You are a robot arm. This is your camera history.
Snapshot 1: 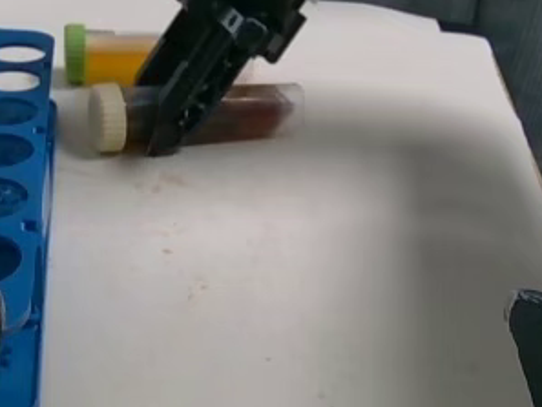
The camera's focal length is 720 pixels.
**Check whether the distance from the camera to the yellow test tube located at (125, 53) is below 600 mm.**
yep

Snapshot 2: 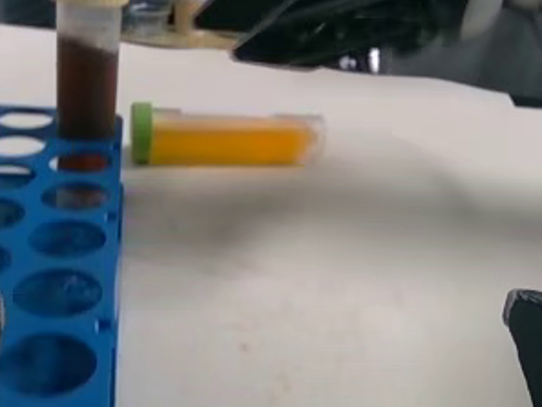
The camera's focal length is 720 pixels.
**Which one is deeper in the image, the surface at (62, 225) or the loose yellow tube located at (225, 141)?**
the loose yellow tube located at (225, 141)

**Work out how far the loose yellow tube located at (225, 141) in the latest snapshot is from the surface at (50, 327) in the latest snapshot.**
241 mm

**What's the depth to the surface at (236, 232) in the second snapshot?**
367 mm

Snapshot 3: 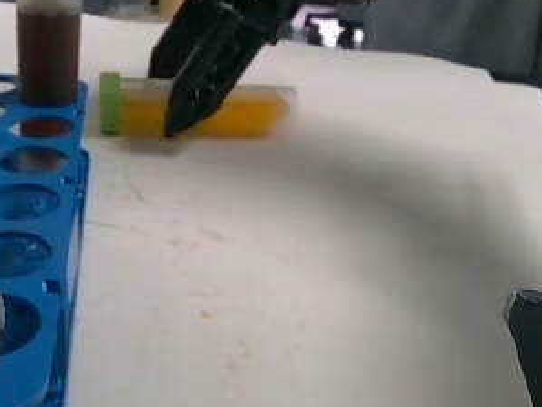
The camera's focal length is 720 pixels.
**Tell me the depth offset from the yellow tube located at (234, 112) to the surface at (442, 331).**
-146 mm

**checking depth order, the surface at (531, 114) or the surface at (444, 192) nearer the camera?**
the surface at (444, 192)

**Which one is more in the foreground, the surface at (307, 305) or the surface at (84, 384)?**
the surface at (84, 384)

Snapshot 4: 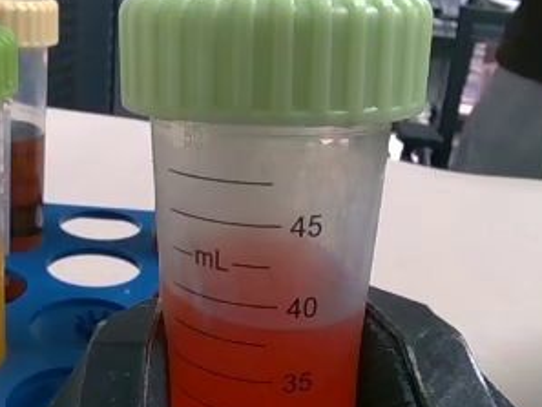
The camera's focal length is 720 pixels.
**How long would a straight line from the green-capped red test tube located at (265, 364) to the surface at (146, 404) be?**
14 mm

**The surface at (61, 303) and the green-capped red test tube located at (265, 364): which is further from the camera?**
the surface at (61, 303)

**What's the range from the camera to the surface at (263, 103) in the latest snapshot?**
71 mm

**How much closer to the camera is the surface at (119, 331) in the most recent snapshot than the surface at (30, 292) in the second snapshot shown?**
147 mm

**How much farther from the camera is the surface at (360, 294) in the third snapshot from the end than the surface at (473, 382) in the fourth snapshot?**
255 mm

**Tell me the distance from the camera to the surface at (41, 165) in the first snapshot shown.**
267 mm

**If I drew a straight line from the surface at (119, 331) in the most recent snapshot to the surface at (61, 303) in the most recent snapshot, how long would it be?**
118 mm

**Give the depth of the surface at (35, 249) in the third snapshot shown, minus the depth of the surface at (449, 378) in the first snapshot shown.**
-37 mm

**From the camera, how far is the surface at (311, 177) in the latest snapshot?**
74 mm

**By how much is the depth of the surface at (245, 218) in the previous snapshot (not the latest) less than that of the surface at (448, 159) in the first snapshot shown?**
73 mm

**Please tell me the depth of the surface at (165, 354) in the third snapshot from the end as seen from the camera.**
274 mm

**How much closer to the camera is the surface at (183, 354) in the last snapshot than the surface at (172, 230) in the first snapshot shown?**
237 mm

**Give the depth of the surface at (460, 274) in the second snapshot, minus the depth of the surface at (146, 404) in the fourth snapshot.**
286 mm

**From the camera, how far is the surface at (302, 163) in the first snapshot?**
392 mm

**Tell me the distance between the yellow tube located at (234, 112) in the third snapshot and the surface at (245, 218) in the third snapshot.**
104 mm

